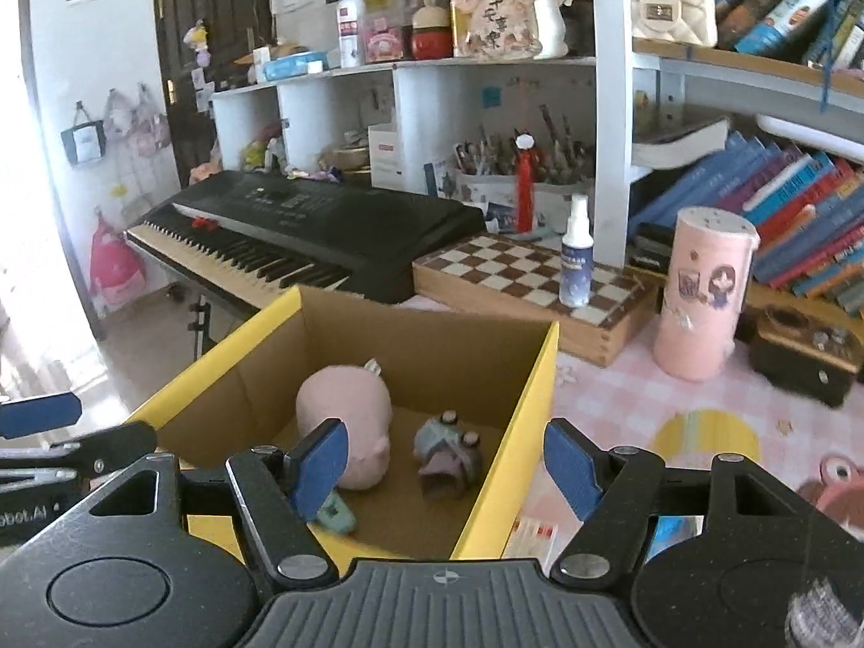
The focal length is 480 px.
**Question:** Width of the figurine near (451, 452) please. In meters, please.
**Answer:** 0.050

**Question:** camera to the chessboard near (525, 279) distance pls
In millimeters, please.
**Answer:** 559

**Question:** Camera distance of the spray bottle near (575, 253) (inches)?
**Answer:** 18.3

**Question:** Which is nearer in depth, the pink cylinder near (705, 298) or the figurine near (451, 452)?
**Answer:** figurine

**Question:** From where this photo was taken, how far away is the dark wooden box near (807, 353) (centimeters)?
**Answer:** 37.9

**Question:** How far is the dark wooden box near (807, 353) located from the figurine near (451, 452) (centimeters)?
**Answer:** 36.9

